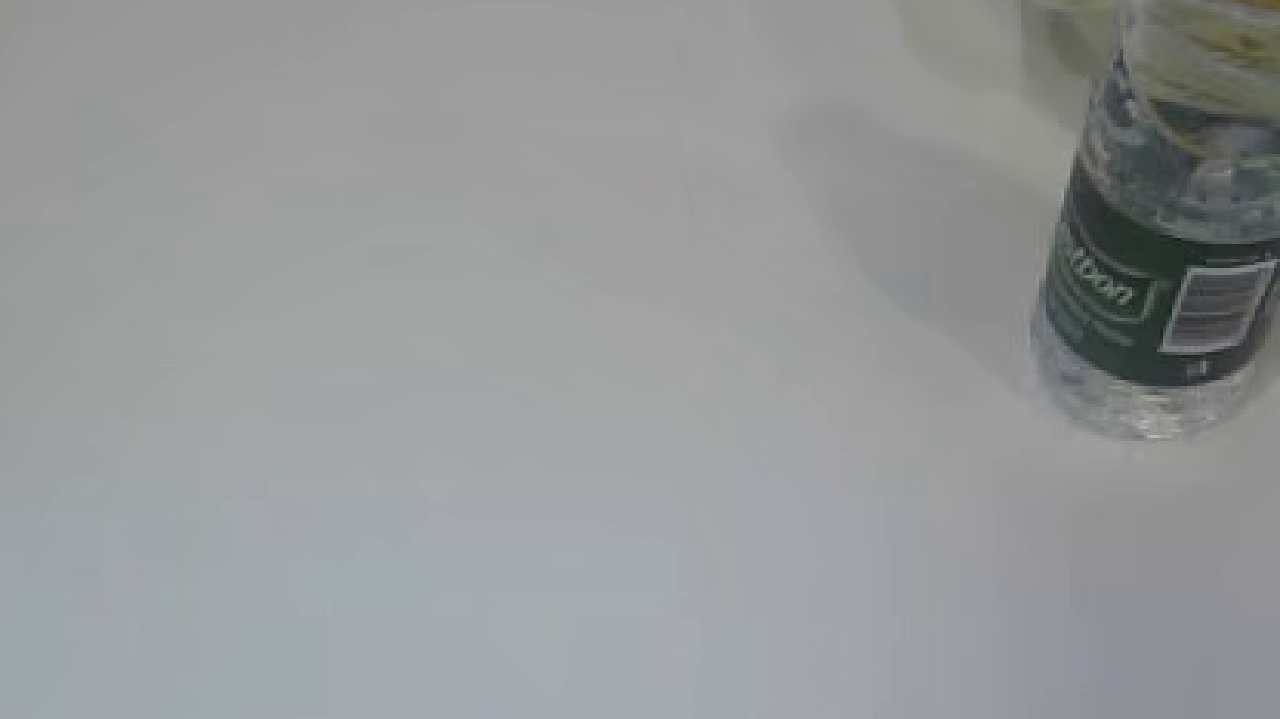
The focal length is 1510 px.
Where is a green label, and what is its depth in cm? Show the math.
Pixel: (1164, 291)
Edges: (1052, 257), (1269, 317)
Apparent span = sqrt((1269 - 1052)**2 + (317 - 257)**2) = 225 px
Actual span ~ 5.3 cm
Distance = focal length * actual span / apparent span = 1510 * 5.3 / 225 = 35.6 cm
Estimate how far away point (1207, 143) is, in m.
0.328
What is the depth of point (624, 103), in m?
0.492
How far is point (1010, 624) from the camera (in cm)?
38.2
